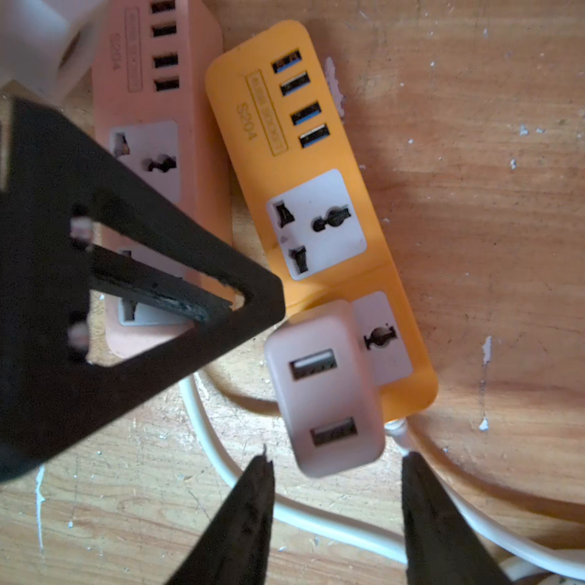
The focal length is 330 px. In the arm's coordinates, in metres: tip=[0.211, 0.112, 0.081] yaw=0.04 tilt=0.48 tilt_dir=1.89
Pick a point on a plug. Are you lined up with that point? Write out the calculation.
Plug: pixel (327, 389)
Going straight down, the gripper lands at: (343, 453)
Error right in the image ~ -0.005 m
Error up in the image ~ 0.019 m
Image right, in the arm's axes = (cos(yaw), sin(yaw)) = (cos(0.04), sin(0.04)) = (0.999, 0.040)
Image up, in the arm's axes = (-sin(yaw), cos(yaw)) = (-0.040, 0.999)
Move = error right * image right + error up * image up = -0.005 * (0.999, 0.040) + 0.019 * (-0.040, 0.999) = (-0.006, 0.019) m
Goal = tip + move = (0.211, 0.112) + (-0.006, 0.019) = (0.205, 0.131) m
Distance to move = sqrt((-0.006)**2 + 0.019**2) = 0.01992 m
Lined up (within 0.02 m)? 0.01992 < 0.02, so yes
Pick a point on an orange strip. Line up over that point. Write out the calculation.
Orange strip: pixel (247, 166)
Going straight down, the gripper lands at: (343, 453)
Error right in the image ~ -0.045 m
Error up in the image ~ 0.097 m
Image right, in the arm's axes = (cos(yaw), sin(yaw)) = (cos(0.04), sin(0.04)) = (0.999, 0.040)
Image up, in the arm's axes = (-sin(yaw), cos(yaw)) = (-0.040, 0.999)
Move = error right * image right + error up * image up = -0.045 * (0.999, 0.040) + 0.097 * (-0.040, 0.999) = (-0.049, 0.095) m
Goal = tip + move = (0.211, 0.112) + (-0.049, 0.095) = (0.162, 0.207) m
Distance to move = sqrt((-0.049)**2 + 0.095**2) = 0.107 m
Lined up before the move (within 0.02 m)? 0.107 >= 0.02, so no
